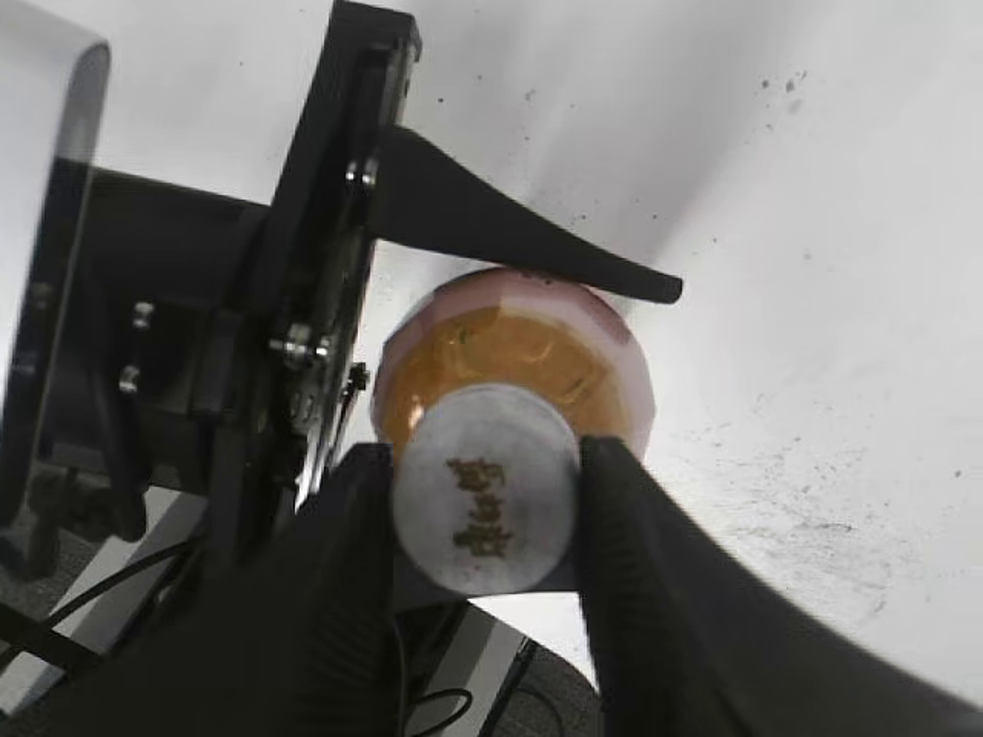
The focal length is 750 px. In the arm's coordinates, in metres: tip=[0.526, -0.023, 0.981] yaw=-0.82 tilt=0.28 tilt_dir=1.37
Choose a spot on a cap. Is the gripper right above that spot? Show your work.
Cap: pixel (484, 489)
Spot straight below the gripper: (487, 498)
Error right in the image ≈ 0.000 m
Error up in the image ≈ 0.006 m
Image right, in the arm's axes = (cos(yaw), sin(yaw)) = (cos(-0.82), sin(-0.82)) = (0.682, -0.731)
Image up, in the arm's axes = (-sin(yaw), cos(yaw)) = (0.731, 0.682)
Move = error right · image right + error up · image up = 0.000 · (0.682, -0.731) + 0.006 · (0.731, 0.682) = (0.004, 0.004) m
Target = tip + move = (0.526, -0.023) + (0.004, 0.004) = (0.530, -0.019) m
Length of the move = √(0.004² + 0.004²) = 0.006 m
Lined up (within 0.02 m)? 0.006 < 0.02, so yes
